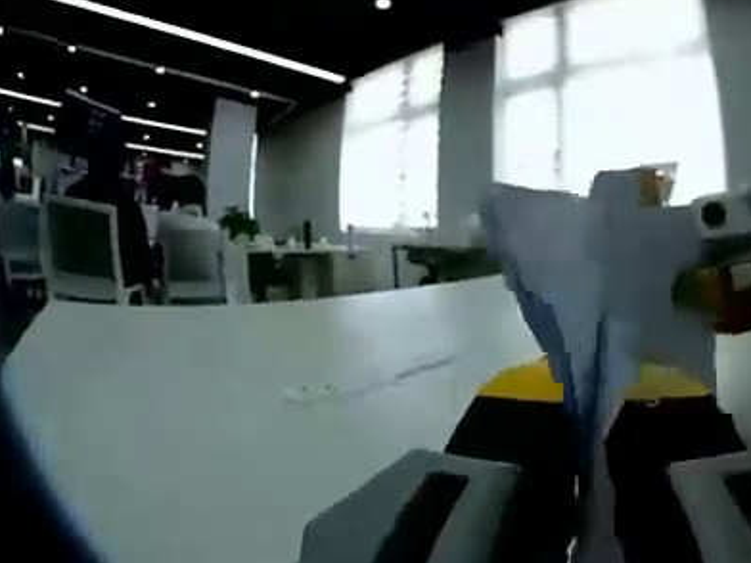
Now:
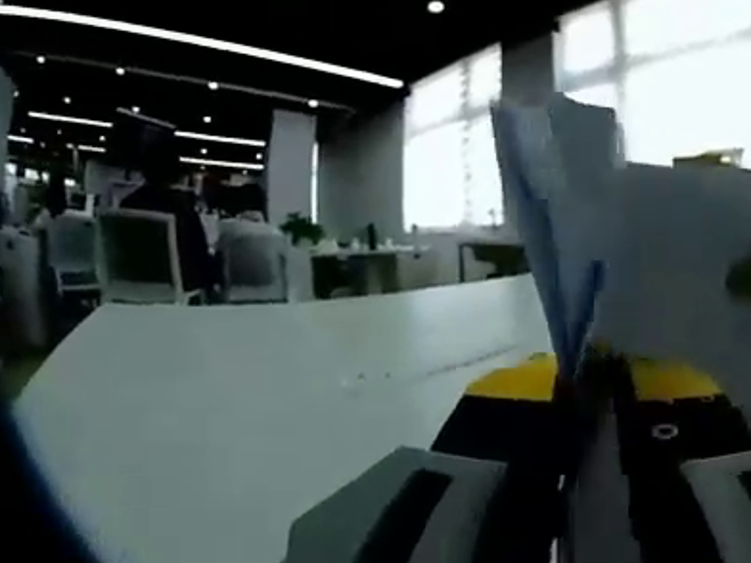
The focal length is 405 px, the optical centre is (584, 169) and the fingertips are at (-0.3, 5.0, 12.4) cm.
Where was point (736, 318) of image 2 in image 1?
[678, 325]
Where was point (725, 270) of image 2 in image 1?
[670, 282]
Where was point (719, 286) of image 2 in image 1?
[665, 296]
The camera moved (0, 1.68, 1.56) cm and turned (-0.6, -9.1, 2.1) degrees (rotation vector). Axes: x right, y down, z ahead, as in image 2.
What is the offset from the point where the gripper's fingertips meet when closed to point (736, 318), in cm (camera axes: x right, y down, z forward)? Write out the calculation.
Match in image 1: (678, 325)
Lens distortion: too large to triangulate
Depth by eye ≈ 25.9 cm
Right of the camera ≈ 10.8 cm
Down from the camera ≈ 10.6 cm
Offset = (right, down, depth) - fingertips = (10.8, 10.6, 25.9) - (-0.3, 5.0, 12.4) = (11.1, 5.6, 13.5) cm
Would the fingertips close on that exact spot? no
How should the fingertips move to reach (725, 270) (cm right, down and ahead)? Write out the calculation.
Match in image 1: (670, 282)
Lens distortion: too large to triangulate
Depth by eye ≈ 26.4 cm
Right of the camera ≈ 9.8 cm
Down from the camera ≈ 7.1 cm
Offset = (right, down, depth) - fingertips = (9.8, 7.1, 26.4) - (-0.3, 5.0, 12.4) = (10.1, 2.1, 14.0) cm
Would the fingertips close on that exact spot? no
